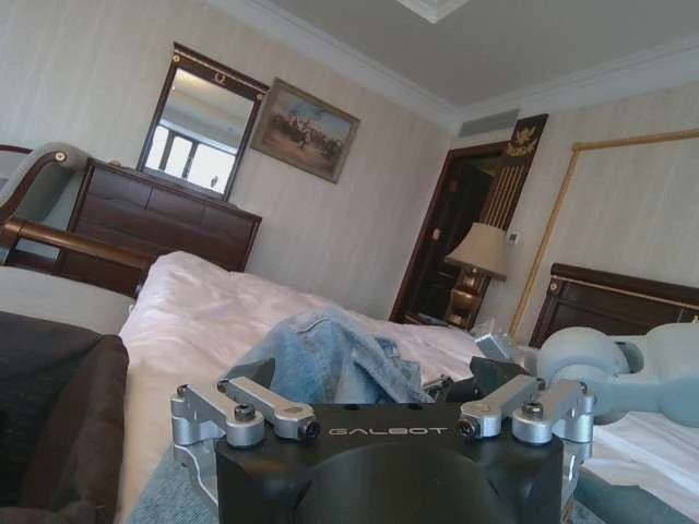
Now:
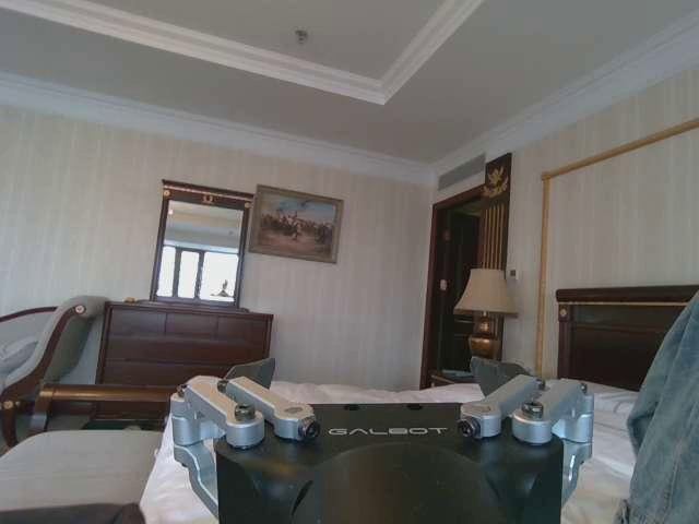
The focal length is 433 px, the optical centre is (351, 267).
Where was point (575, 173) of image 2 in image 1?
[609, 150]
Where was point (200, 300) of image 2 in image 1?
[189, 184]
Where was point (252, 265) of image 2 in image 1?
[251, 162]
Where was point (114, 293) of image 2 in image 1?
[99, 152]
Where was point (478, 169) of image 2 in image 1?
[508, 124]
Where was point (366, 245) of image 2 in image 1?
[371, 173]
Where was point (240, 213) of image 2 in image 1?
[250, 104]
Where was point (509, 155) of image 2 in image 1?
[545, 116]
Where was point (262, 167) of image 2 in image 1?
[285, 60]
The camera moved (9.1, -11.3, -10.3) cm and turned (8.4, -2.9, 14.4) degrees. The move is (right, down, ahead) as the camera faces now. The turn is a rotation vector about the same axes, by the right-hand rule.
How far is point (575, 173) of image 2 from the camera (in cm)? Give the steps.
In image 1: (609, 150)
Lens distortion: small
With the camera's turn undone = (609, 150) rotated by (-8.4, 2.9, -14.4) degrees = (599, 151)
Shift in x = 599 - 575 = 24 px
Pixels from centre = 599 - 351 = 248 px
Depth = (focal length * move right - pixels from centre * move ahead) / shift = (433 * 9.1 - 248 * (-10.3)) / 24 = (3940.3 - (-2554.4)) / 24 = 6494.7 / 24 = 270.6 cm
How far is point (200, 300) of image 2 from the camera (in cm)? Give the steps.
In image 1: (189, 184)
Lens distortion: small
With the camera's turn undone = (189, 184) rotated by (-8.4, 2.9, -14.4) degrees = (208, 287)
Shift in y = 287 - 300 = -13 px
Pixels from centre = 287 - 267 = 20 px
Depth = (focal length * move down - pixels from centre * move ahead) / shift = (433 * (-11.3) - 20 * (-10.3)) / (-13) = (-4892.9 - (-206)) / (-13) = -4686.9 / (-13) = 360.5 cm
